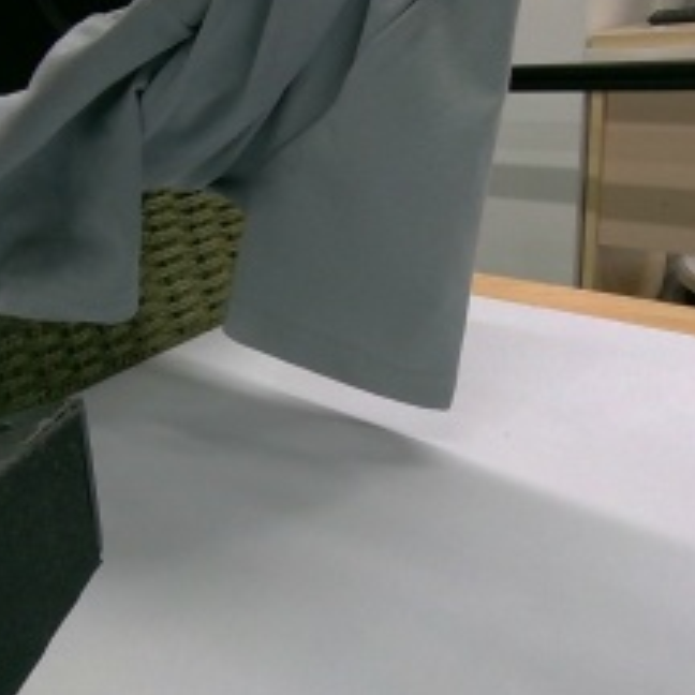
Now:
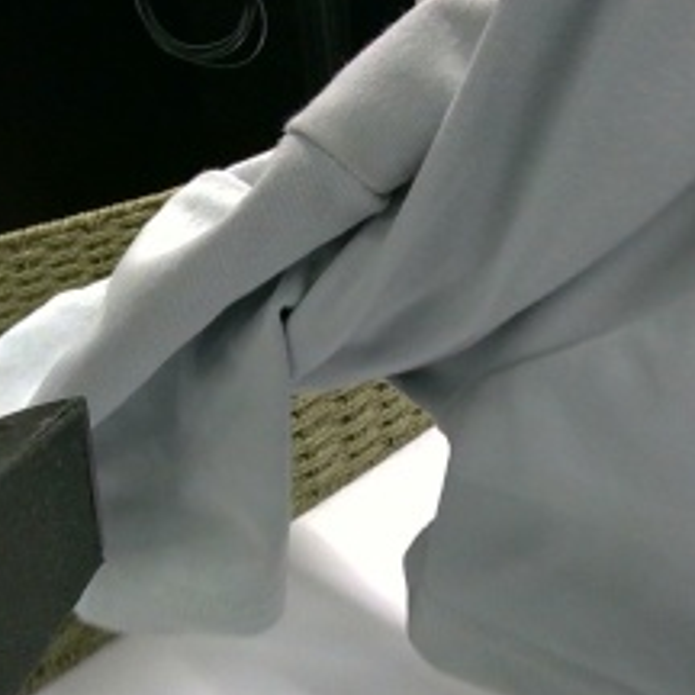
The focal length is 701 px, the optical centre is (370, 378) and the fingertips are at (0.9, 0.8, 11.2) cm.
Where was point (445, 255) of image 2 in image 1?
[226, 68]
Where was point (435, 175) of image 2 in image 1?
[216, 15]
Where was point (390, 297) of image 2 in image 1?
[196, 93]
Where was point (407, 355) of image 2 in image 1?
[211, 139]
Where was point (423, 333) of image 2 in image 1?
[218, 122]
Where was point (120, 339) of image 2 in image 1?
[37, 108]
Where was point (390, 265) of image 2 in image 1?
[193, 70]
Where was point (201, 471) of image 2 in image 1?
[85, 206]
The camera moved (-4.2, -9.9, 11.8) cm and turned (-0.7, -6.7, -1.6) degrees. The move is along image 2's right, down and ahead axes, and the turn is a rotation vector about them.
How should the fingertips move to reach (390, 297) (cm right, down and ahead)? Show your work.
Same point in image 1: (196, 93)
Lens distortion: small
With the camera's turn undone = (196, 93) rotated by (0.7, 6.7, 1.6) degrees = (288, 86)
Parallax in y = 86 - 297 = -211 px
Pixels from centre = 86 - 378 = -292 px
Depth = (focal length · move down - pixels from centre · move ahead) / parallax = (701 · (-9.9) - (-292) · 11.8) / (-211) = (-6939.9 - (-3445.6)) / (-211) = -3494.3 / (-211) = 16.6 cm
Right of the camera = (x - centre x) · depth / focal length = (390 - 370) · 16.6 / 701 = 0.5 cm
Down from the camera = (y - centre y) · depth / focal length = (297 - 378) · 16.6 / 701 = -1.9 cm
Offset = (right, down, depth) - fingertips = (0.5, -1.9, 16.6) - (0.9, 0.8, 11.2) = (-0.4, -2.7, 5.4) cm
Between the fingers? no
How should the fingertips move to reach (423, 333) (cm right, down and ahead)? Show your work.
Same point in image 1: (218, 122)
Lens distortion: small
With the camera's turn undone = (218, 122) rotated by (0.7, 6.7, 1.6) degrees = (309, 114)
Parallax in y = 114 - 333 = -219 px
Pixels from centre = 114 - 378 = -264 px
Depth = (focal length · move down - pixels from centre · move ahead) / parallax = (701 · (-9.9) - (-264) · 11.8) / (-219) = (-6939.9 - (-3115.2)) / (-219) = -3824.7 / (-219) = 17.5 cm
Right of the camera = (x - centre x) · depth / focal length = (423 - 370) · 17.5 / 701 = 1.3 cm
Down from the camera = (y - centre y) · depth / focal length = (333 - 378) · 17.5 / 701 = -1.1 cm
Offset = (right, down, depth) - fingertips = (1.3, -1.1, 17.5) - (0.9, 0.8, 11.2) = (0.4, -1.9, 6.3) cm
Between the fingers? no
